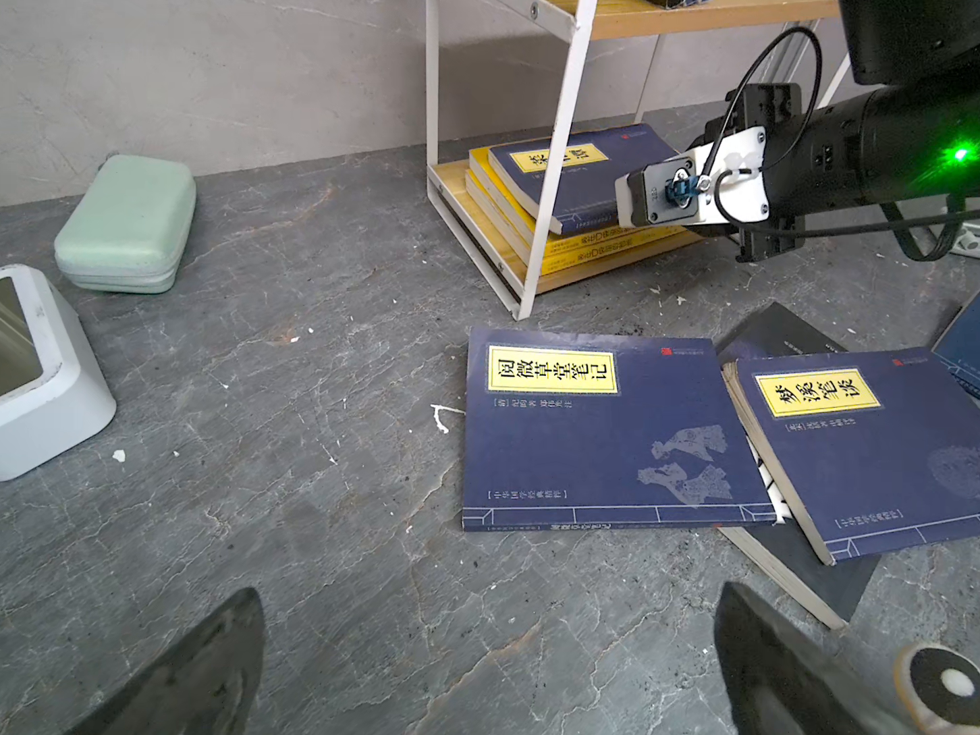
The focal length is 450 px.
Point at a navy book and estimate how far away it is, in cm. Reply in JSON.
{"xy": [602, 425], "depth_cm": 31.4}
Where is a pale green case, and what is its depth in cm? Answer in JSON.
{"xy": [121, 242], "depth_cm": 35.2}
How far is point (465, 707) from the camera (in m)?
0.223
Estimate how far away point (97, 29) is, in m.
0.410
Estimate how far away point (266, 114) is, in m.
0.506
